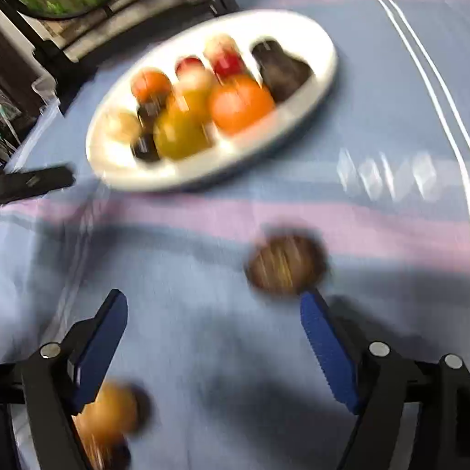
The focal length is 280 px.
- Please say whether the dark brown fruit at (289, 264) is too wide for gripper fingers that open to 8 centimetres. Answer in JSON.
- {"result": false}
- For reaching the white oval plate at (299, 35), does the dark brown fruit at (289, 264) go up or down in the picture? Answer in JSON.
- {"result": "up"}
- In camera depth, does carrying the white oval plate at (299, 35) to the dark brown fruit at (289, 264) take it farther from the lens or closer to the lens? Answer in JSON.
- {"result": "closer"}
